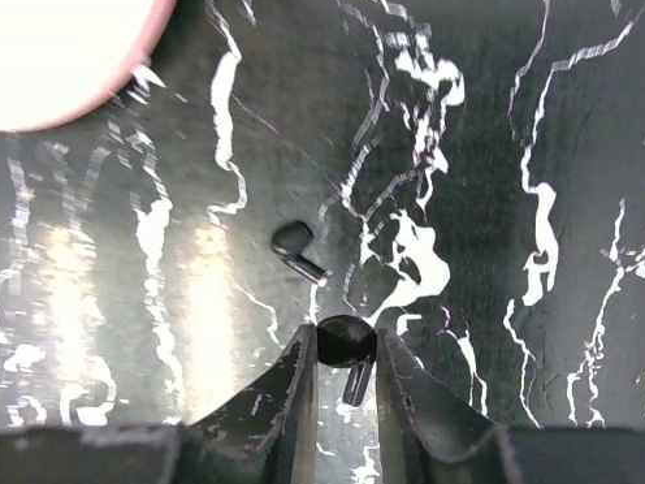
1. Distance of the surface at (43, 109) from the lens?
about 21.7 centimeters
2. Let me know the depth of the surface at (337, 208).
about 22.9 centimeters
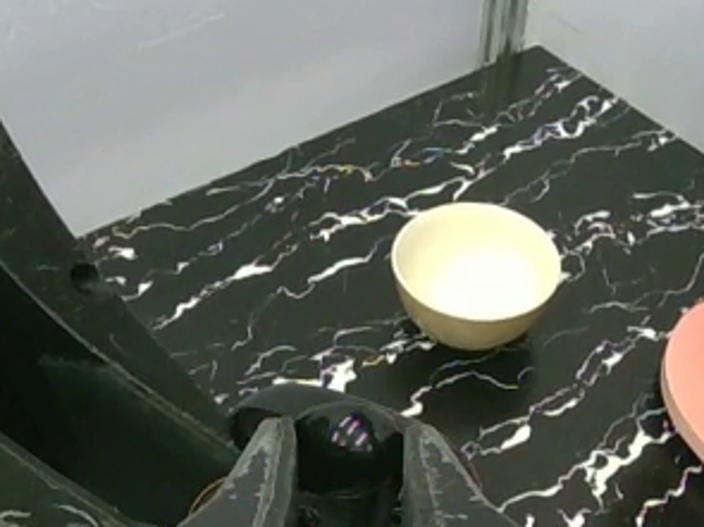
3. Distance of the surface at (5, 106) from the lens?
about 69.9 centimeters
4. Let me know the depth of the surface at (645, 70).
about 84.8 centimeters
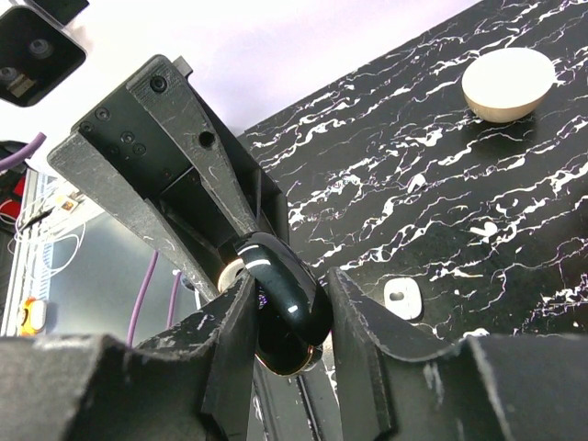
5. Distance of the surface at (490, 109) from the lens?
about 50.2 centimeters
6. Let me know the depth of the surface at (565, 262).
about 43.1 centimeters
